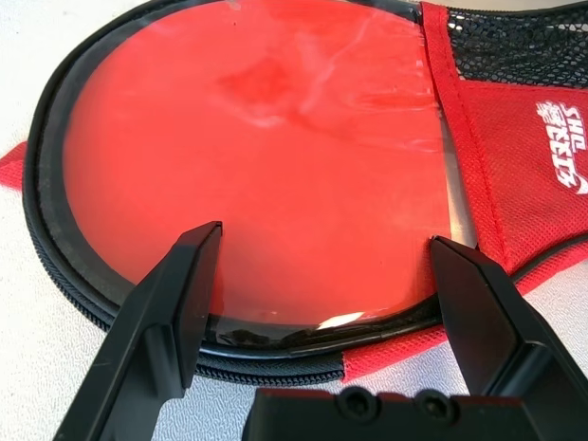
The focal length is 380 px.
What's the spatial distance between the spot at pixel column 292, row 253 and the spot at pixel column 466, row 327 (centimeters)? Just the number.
5.3
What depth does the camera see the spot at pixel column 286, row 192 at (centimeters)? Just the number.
12.9
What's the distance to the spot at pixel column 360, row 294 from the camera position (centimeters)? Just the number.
11.3
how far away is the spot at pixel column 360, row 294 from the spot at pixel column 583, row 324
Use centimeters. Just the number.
8.6
